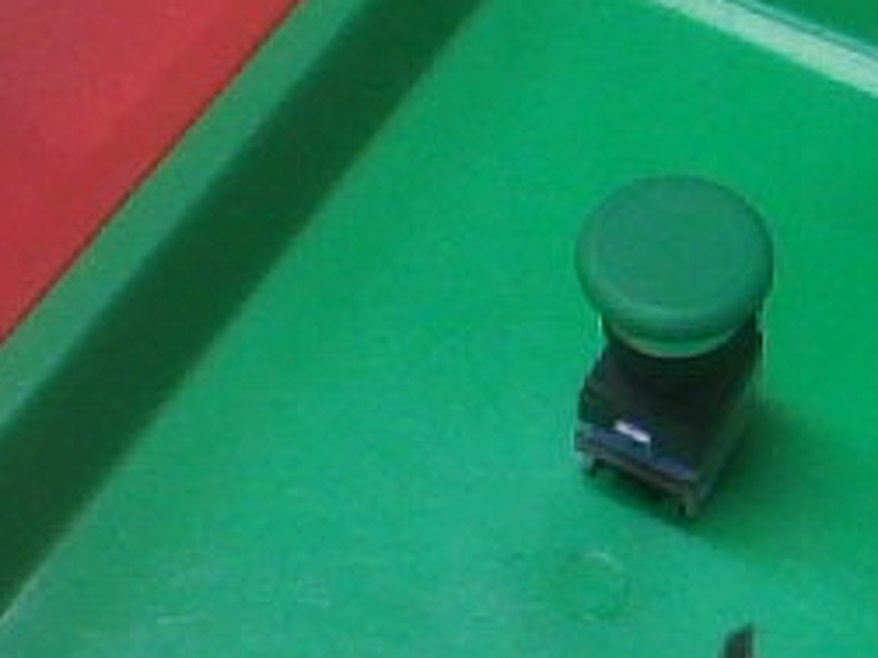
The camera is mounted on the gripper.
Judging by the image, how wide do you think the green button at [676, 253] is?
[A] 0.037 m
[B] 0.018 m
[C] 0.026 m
[A] 0.037 m

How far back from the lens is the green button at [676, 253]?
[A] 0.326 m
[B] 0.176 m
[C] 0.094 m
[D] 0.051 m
[A] 0.326 m

